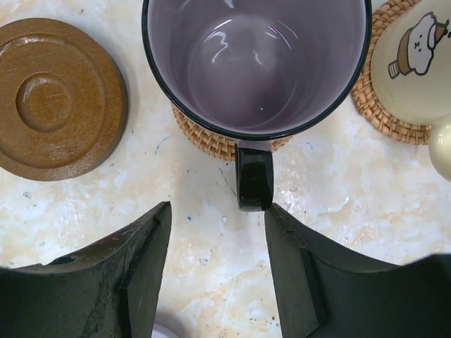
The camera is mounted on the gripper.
the glossy purple-grey ceramic mug distance along gripper axis (millimetres): 92
the tan coaster at 407,133 distance along gripper axis (millimetres): 66
the glossy purple-grey ceramic mug side relative to gripper (left/right): right
